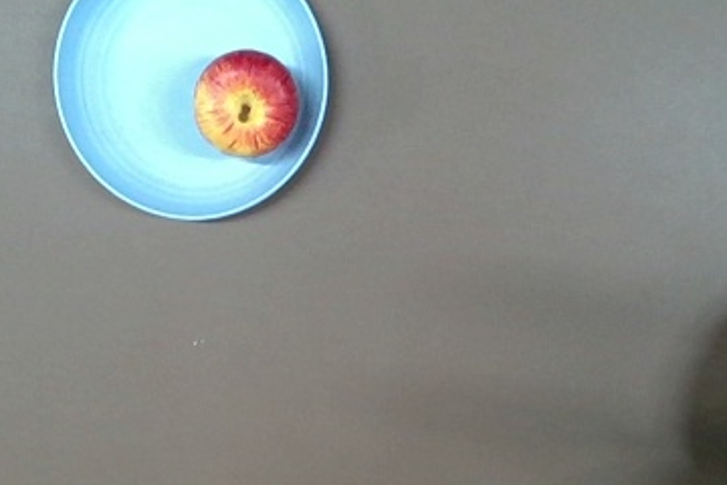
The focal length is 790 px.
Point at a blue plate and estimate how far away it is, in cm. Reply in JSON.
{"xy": [176, 1], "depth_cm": 56.9}
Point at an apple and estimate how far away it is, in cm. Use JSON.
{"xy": [249, 95], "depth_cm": 52.0}
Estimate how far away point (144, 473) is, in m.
0.648
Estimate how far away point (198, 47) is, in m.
0.576
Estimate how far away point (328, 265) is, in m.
0.609
